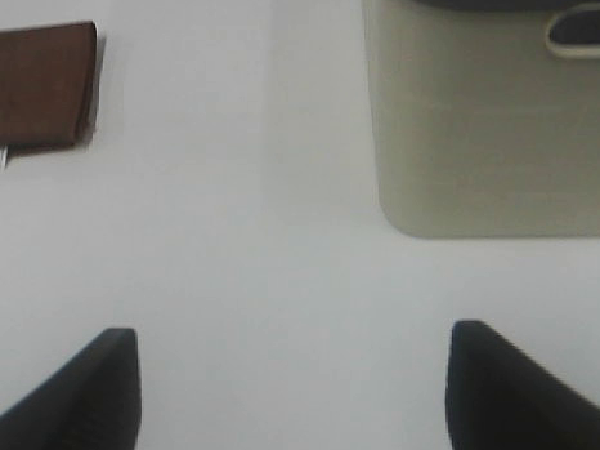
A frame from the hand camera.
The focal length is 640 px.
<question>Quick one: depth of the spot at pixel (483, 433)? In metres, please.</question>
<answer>approx. 0.105 metres</answer>
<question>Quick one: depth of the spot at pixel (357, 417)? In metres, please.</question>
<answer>approx. 0.388 metres</answer>
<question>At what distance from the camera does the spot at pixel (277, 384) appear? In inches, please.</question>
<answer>approx. 15.8 inches</answer>
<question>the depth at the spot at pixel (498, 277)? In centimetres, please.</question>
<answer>approx. 44.3 centimetres</answer>
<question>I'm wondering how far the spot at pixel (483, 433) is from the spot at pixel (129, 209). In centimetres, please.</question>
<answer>approx. 41.2 centimetres</answer>
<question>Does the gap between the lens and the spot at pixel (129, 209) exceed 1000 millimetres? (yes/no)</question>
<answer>no</answer>
